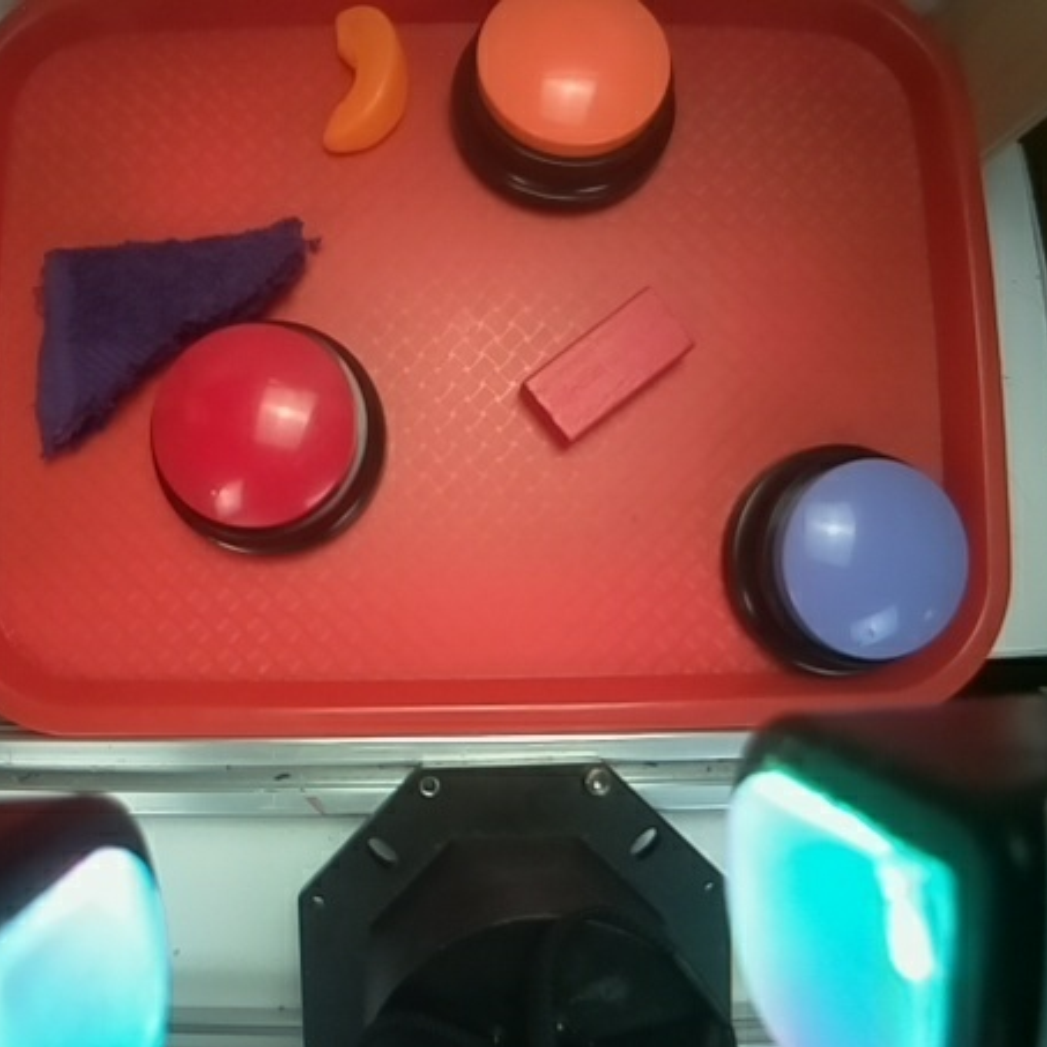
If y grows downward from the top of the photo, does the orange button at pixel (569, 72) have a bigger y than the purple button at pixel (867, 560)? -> No.
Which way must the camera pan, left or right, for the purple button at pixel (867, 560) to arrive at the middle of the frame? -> Right.
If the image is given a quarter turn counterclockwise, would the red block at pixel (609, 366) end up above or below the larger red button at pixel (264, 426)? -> Above.
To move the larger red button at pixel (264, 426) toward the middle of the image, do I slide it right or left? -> Right.
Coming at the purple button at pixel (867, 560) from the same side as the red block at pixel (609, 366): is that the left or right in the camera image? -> Left.
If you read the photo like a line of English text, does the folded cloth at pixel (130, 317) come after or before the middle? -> Before.
